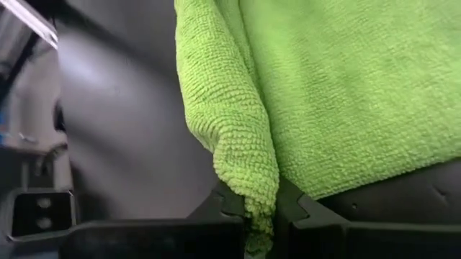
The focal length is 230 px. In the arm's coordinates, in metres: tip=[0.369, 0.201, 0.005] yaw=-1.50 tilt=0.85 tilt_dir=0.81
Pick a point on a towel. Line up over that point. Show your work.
Towel: pixel (258, 188)
Spot straight below the gripper: (254, 170)
Error right in the image ~ 0.019 m
Error up in the image ~ -0.008 m
Image right, in the arm's axes = (cos(yaw), sin(yaw)) = (cos(-1.50), sin(-1.50)) = (0.071, -0.997)
Image up, in the arm's axes = (-sin(yaw), cos(yaw)) = (0.997, 0.071)
Move = error right * image right + error up * image up = 0.019 * (0.071, -0.997) + (-0.008) * (0.997, 0.071) = (-0.007, -0.020) m
Goal = tip + move = (0.369, 0.201) + (-0.007, -0.020) = (0.362, 0.181) m
Distance to move = sqrt((-0.007)**2 + (-0.020)**2) = 0.021 m
Lined up before moving (within 0.02 m)? 0.021 >= 0.02, so no
